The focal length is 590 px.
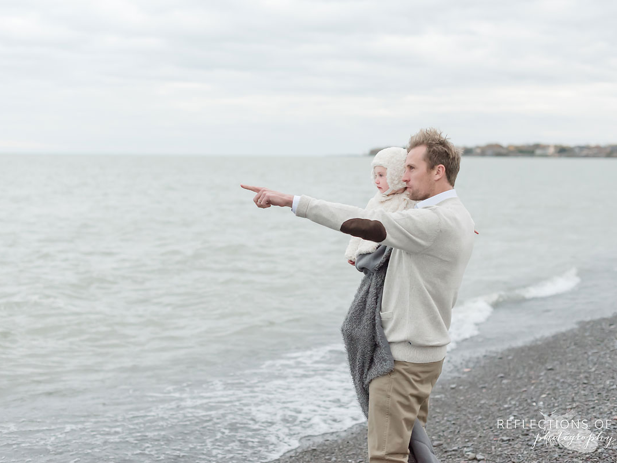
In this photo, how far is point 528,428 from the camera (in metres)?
5.34

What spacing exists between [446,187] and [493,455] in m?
3.01

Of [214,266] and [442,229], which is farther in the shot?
[214,266]

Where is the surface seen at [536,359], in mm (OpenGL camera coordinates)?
(3088, -1730, -8034)

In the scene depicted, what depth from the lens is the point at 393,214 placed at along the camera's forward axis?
258 centimetres

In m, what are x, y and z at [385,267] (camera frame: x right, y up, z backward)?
(0.38, -0.18, -2.91)

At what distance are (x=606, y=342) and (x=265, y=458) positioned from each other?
211 inches

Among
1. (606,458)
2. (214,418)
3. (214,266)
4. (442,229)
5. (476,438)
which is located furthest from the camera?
(214,266)

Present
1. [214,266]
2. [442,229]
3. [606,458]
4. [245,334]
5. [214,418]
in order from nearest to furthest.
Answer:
[442,229], [606,458], [214,418], [245,334], [214,266]

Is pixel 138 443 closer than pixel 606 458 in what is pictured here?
No

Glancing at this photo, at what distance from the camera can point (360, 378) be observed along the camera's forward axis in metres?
2.99

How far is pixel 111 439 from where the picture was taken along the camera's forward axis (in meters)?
6.05

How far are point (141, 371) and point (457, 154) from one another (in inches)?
267

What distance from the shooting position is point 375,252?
9.59 ft

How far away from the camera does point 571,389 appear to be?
21.0ft

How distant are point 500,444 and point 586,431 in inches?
27.3

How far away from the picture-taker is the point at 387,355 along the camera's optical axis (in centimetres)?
283

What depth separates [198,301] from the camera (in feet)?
41.8

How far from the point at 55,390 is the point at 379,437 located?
6.11m

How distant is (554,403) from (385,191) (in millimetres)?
4137

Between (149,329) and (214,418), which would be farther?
(149,329)

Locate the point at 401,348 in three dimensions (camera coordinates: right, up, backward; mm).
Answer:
(445, -556, -2825)

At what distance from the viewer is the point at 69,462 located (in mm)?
5533
